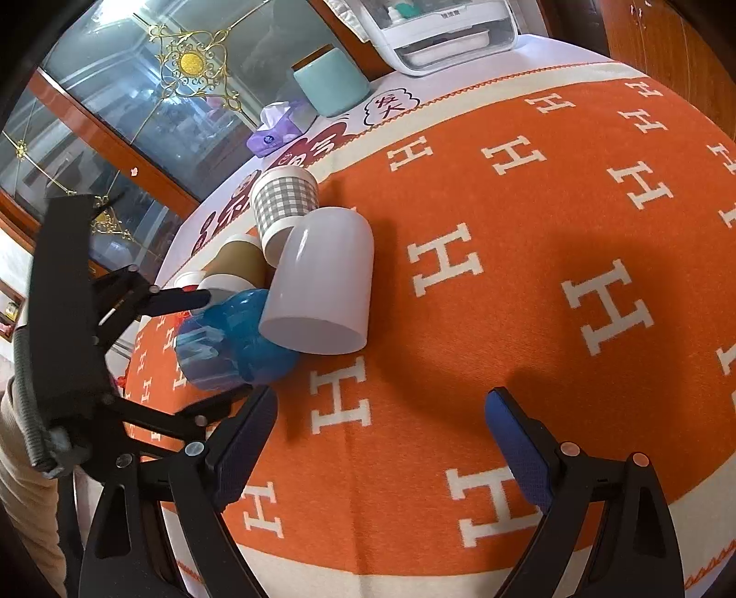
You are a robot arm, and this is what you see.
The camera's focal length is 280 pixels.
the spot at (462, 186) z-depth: 20 cm
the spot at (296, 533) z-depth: 15 cm
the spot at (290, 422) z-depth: 19 cm
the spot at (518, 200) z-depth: 17 cm
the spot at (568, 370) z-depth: 12 cm
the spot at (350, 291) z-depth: 16 cm
